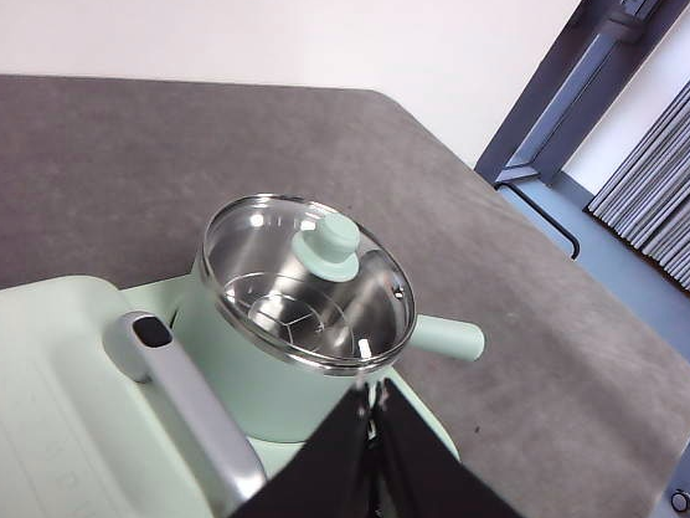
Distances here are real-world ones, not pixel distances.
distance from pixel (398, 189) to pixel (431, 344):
44.2 cm
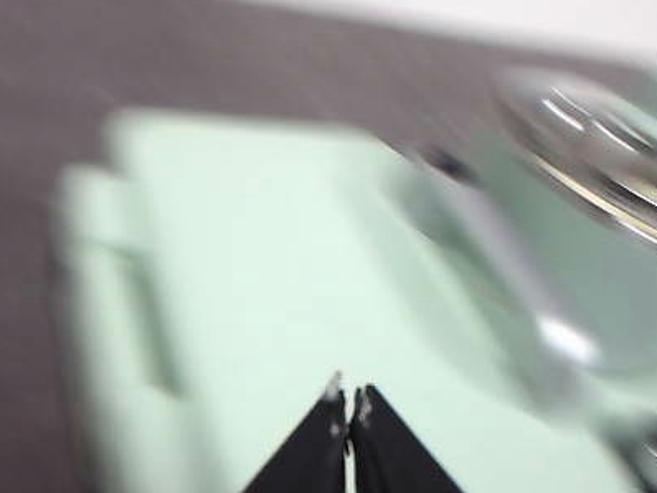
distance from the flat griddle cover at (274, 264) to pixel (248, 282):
1.8 cm
